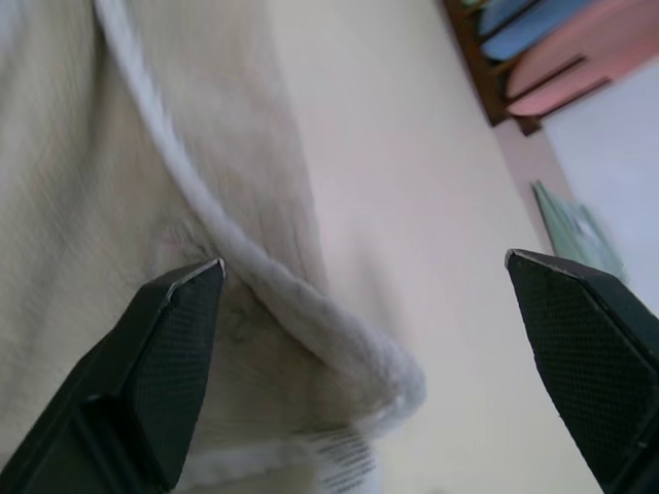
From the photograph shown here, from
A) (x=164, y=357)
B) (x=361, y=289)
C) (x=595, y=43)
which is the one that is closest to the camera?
(x=164, y=357)

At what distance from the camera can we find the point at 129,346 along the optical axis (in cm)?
6.2

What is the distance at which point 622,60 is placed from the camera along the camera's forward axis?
455 millimetres

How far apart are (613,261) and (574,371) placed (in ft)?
1.816

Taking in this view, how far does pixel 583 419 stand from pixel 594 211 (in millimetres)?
550

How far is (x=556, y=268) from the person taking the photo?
82mm

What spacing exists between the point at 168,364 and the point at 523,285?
7.9cm

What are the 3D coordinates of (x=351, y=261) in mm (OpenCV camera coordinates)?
(12, 7, 182)

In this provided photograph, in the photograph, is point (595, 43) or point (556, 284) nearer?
point (556, 284)

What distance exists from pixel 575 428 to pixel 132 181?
0.122m

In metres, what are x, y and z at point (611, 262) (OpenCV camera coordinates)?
(0.372, 0.021, 0.522)

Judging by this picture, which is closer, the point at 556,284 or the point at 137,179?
the point at 556,284

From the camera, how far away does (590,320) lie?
0.070 meters

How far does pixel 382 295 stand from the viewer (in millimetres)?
190

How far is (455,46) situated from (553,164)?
20.9 cm

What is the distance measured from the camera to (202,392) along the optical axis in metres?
0.084

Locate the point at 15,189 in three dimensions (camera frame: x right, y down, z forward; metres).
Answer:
(-0.073, -0.013, 0.094)

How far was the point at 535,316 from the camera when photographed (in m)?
0.090

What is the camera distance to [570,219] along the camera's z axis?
1.546ft

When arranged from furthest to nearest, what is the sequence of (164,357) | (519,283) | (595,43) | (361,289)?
(595,43) → (361,289) → (519,283) → (164,357)

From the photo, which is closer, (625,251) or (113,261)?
(113,261)

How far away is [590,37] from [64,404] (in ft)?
1.633

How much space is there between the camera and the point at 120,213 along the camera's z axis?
11.1 cm
